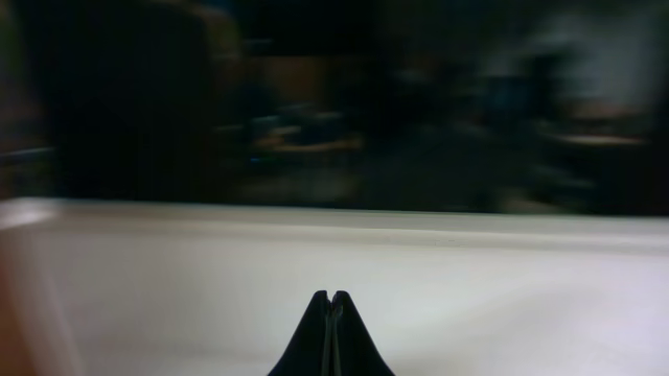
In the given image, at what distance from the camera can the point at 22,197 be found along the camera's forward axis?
0.557m

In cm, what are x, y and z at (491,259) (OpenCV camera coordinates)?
(22.5, 10.2, 48.8)

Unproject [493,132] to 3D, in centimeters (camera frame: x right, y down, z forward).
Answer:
(22.2, -8.0, 47.6)

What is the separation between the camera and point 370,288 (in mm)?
520

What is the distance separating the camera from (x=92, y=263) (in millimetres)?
544

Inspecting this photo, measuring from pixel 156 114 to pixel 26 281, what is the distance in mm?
374

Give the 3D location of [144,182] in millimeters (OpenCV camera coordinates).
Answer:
(-304, -10, 535)

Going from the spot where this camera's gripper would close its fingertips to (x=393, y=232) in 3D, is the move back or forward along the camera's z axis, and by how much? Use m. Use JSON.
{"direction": "forward", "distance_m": 0.391}

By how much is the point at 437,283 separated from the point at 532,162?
0.223m

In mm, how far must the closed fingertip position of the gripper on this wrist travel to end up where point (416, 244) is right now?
414

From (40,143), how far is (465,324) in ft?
2.384

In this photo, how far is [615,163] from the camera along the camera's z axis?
0.477 meters

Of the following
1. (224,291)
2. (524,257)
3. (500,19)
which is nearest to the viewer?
(500,19)

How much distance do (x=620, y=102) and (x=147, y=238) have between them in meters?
0.708

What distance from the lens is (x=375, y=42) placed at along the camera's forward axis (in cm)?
45.7

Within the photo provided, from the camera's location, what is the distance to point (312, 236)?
1.633 feet

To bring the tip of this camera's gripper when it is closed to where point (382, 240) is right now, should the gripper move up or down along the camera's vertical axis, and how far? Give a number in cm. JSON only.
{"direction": "down", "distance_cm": 4.1}

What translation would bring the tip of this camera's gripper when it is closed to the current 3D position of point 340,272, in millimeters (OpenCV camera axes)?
(7, 92, 418)

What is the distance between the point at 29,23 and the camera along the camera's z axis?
0.467m

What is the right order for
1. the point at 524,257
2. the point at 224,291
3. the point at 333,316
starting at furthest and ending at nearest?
the point at 224,291
the point at 524,257
the point at 333,316

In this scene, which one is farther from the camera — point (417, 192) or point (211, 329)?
point (211, 329)

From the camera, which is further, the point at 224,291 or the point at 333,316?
the point at 224,291

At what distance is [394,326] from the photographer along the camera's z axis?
1.775ft

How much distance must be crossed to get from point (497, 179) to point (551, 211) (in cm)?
9.7

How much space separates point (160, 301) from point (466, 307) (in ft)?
1.619

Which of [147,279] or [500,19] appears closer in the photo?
[500,19]

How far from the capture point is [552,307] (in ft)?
1.669
